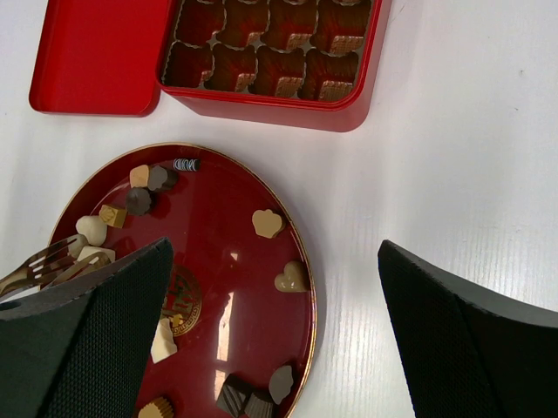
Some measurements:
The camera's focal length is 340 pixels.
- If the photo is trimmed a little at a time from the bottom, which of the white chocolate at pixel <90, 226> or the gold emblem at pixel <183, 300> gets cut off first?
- The gold emblem
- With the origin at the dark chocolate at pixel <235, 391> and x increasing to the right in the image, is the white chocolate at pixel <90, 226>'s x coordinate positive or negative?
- Negative
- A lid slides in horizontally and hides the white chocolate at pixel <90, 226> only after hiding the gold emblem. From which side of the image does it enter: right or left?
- Right
